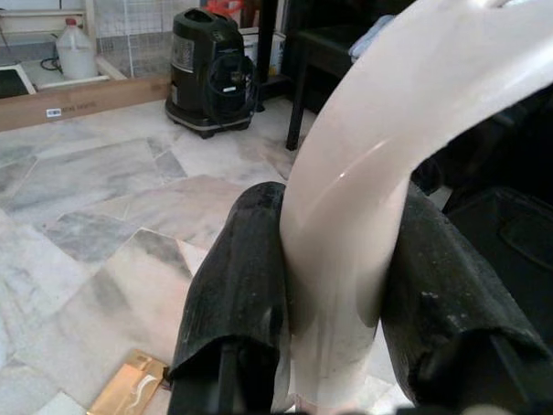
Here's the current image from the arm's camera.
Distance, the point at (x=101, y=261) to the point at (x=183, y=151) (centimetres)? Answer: 55 centimetres
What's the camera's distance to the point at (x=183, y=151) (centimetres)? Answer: 137 centimetres
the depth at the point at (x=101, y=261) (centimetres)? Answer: 96 centimetres
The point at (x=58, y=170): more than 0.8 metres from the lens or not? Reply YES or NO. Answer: YES
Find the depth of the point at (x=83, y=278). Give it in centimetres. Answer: 92 centimetres
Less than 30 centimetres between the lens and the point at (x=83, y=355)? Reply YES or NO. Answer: NO
